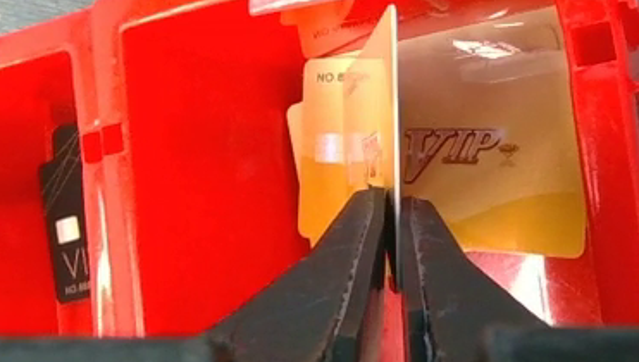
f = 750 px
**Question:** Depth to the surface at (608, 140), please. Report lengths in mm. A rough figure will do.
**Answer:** 124mm

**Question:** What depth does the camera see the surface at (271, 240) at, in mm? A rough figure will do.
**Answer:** 217mm

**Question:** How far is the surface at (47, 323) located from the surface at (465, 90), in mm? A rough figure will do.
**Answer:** 187mm

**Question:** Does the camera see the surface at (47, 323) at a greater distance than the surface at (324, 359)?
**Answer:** yes

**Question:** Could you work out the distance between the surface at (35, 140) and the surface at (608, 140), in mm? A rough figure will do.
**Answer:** 225mm

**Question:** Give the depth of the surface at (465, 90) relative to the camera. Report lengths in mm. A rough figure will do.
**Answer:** 196mm

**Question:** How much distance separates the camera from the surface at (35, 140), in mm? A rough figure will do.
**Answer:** 288mm

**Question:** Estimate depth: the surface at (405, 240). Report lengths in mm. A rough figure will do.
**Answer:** 118mm

